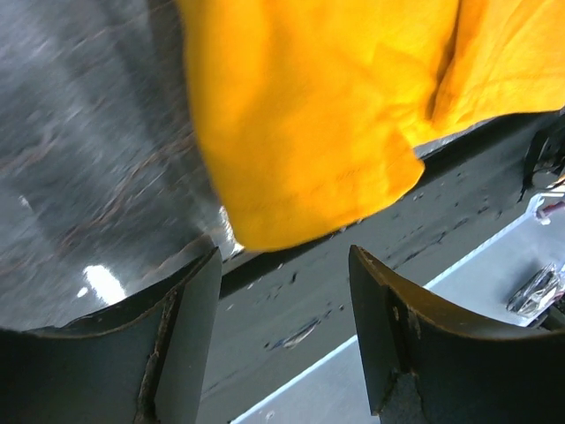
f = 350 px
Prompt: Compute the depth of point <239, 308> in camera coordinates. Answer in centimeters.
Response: 17.9 centimeters

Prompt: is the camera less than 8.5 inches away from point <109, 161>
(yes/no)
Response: yes

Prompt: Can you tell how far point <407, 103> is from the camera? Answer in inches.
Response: 6.4 inches

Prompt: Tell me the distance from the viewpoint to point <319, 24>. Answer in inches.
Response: 4.3 inches

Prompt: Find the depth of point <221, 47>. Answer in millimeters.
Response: 96 millimeters

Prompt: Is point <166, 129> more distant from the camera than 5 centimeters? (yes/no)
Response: yes

